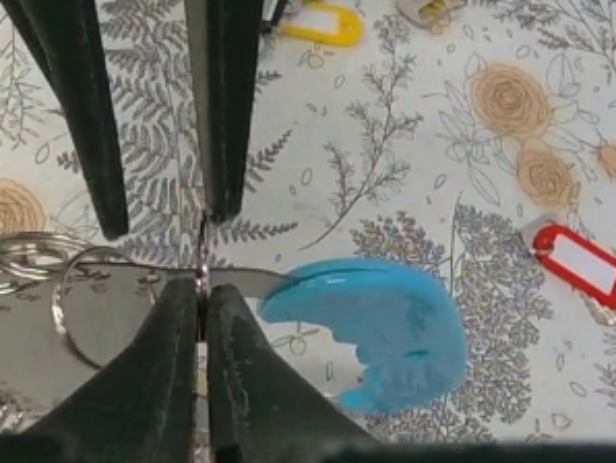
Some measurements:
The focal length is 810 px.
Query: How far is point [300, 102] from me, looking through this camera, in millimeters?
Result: 353 millimeters
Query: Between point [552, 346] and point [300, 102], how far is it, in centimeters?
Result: 14 centimeters
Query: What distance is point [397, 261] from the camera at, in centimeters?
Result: 34 centimeters
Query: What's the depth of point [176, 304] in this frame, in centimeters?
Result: 13 centimeters
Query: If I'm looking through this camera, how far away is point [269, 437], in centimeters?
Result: 8 centimeters
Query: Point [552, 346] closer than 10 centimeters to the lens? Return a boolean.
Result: False
